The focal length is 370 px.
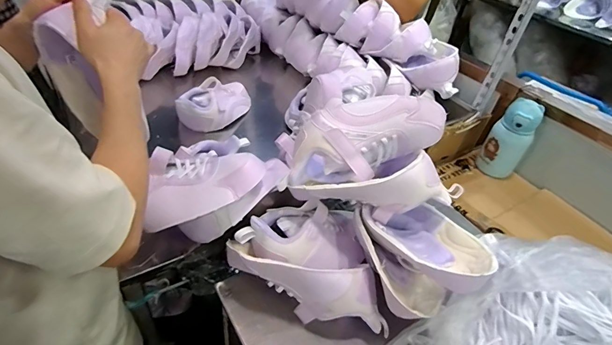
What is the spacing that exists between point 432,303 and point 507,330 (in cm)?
9.1

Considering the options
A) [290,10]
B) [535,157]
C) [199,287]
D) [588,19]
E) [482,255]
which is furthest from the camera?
[588,19]

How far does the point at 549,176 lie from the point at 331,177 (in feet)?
1.813

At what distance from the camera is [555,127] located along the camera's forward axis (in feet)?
2.544

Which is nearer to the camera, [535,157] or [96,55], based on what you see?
[96,55]

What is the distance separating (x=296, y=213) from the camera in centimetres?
58.1

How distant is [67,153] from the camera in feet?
1.068

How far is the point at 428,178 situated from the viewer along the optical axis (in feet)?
1.668

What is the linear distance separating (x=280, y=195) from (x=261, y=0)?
0.924 m

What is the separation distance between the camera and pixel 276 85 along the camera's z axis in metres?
1.338

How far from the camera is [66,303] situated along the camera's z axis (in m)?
0.458

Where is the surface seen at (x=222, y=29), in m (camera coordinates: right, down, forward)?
(-0.250, -0.426, 1.090)

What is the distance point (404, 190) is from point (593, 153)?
0.493 metres

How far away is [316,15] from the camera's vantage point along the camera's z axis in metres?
1.055

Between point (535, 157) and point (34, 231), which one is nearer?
point (34, 231)

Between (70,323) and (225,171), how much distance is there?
0.910 feet

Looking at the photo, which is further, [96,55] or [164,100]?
[164,100]

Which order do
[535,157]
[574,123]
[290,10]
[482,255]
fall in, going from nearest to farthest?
[482,255] → [574,123] → [535,157] → [290,10]

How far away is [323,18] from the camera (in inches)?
40.75

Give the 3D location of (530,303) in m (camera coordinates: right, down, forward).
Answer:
(0.276, 0.160, 0.450)

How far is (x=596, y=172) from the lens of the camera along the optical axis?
0.721 m

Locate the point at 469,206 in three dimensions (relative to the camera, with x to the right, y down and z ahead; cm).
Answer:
(33.8, 7.0, 75.8)

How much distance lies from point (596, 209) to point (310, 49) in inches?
31.30
